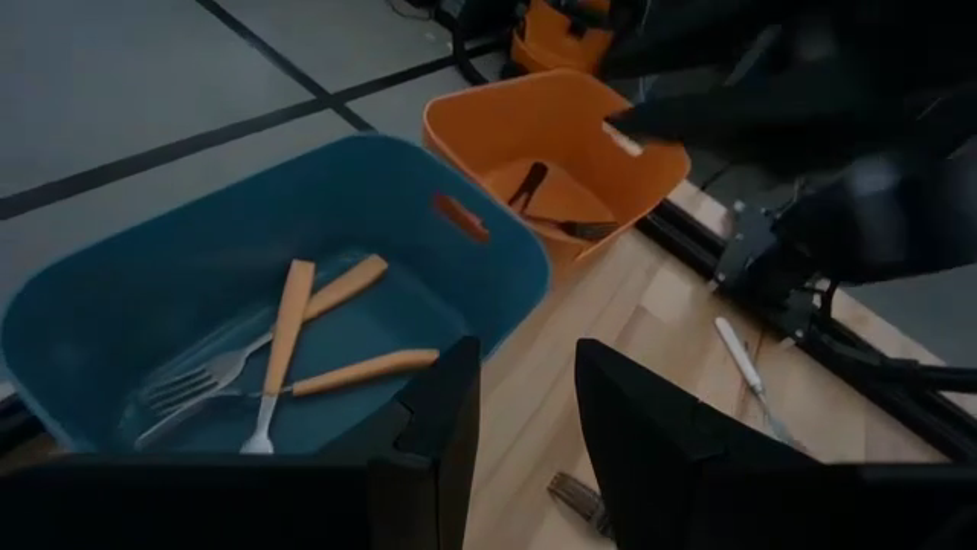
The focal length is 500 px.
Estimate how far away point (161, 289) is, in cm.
28.4
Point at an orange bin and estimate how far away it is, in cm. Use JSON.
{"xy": [507, 124], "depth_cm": 53.5}
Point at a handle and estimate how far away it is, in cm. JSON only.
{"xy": [296, 291], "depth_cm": 37.2}
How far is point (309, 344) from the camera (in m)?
0.372
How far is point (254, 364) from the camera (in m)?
0.348
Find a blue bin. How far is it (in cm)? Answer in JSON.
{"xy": [157, 300], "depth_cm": 28.6}
